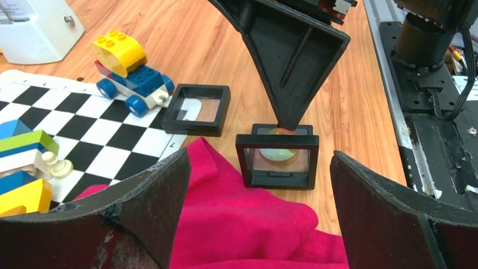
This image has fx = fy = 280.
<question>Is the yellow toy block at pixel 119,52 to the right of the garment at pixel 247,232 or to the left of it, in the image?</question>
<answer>left</answer>
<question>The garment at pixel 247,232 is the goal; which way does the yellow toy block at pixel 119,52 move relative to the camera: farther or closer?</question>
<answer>closer</answer>
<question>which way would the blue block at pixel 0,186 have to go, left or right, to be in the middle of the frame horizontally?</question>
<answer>right</answer>
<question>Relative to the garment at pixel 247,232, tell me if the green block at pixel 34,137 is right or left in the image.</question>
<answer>left</answer>
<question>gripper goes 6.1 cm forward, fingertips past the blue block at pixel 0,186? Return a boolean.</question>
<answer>true</answer>
